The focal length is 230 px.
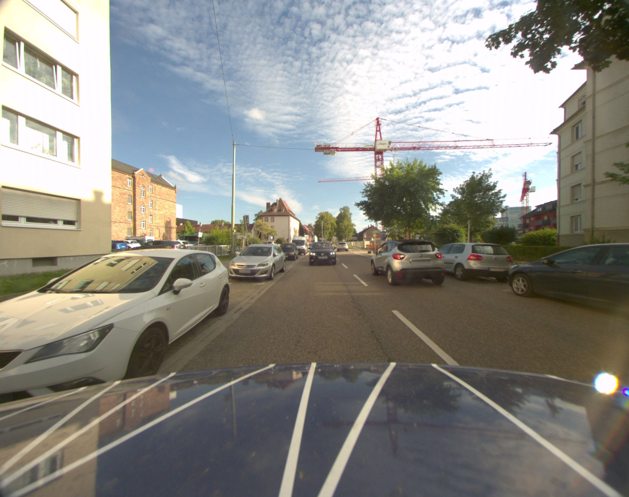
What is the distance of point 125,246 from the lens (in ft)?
99.5

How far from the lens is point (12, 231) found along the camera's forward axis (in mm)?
8241

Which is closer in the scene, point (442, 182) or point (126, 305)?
point (126, 305)

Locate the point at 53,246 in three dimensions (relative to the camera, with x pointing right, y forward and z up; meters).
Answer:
(-10.54, 9.44, 0.09)

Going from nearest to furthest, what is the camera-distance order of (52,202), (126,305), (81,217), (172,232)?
1. (126,305)
2. (52,202)
3. (81,217)
4. (172,232)

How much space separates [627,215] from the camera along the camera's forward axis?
45.8 feet

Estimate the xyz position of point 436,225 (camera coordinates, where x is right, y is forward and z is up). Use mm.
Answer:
(13119, 25120, 2421)

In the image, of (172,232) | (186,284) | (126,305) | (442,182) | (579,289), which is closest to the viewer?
(126,305)

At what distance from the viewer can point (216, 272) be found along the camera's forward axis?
503 cm

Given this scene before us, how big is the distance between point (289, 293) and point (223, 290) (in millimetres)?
3103

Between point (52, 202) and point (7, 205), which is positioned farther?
point (52, 202)

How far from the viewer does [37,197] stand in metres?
9.05

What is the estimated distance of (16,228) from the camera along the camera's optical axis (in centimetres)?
847

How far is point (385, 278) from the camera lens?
9.64 metres

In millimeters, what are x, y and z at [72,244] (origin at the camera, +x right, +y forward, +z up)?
(-10479, 10154, 156)

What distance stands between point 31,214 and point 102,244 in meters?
2.84

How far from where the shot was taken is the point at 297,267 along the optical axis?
15798 mm

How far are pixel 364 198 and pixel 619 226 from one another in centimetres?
1858

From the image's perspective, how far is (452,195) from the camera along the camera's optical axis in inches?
666

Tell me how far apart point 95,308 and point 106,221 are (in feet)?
39.5

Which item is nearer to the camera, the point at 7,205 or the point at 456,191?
the point at 7,205

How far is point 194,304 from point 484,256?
914 centimetres

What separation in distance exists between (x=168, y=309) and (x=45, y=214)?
1090cm
